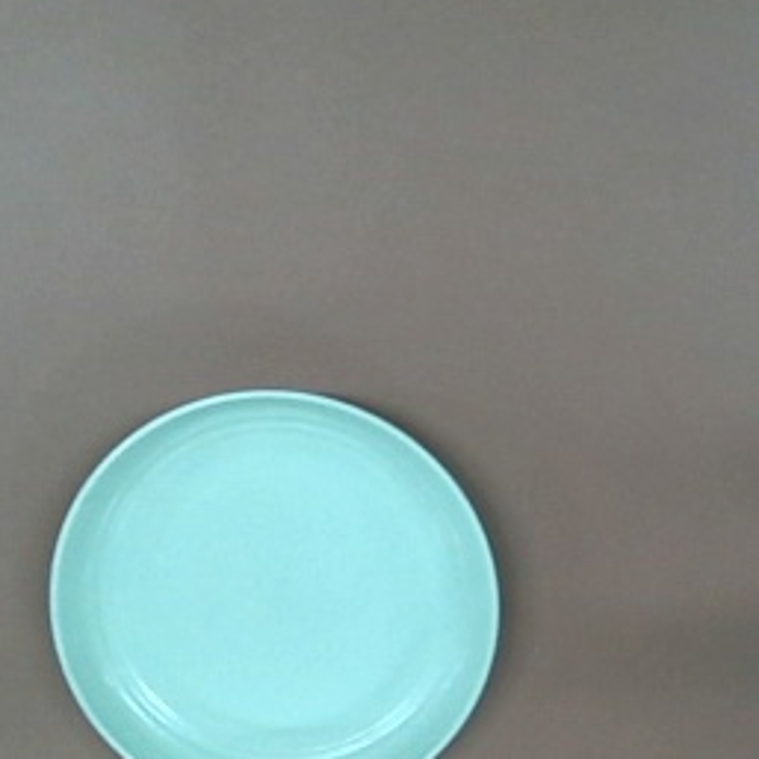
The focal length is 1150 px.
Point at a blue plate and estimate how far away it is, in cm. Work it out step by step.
Position in the image: (270, 568)
Opposite edges: (122, 754), (423, 453)
Span in pixels = √((423 − 122)² + (754 − 453)²) = 426 px
Physical span ≈ 19.7 cm
Depth = focal length × physical span / span in pixels = 1150 × 19.7 / 426 = 53.2 cm
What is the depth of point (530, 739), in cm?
54.4
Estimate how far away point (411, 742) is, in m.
0.529
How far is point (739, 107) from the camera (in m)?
0.477
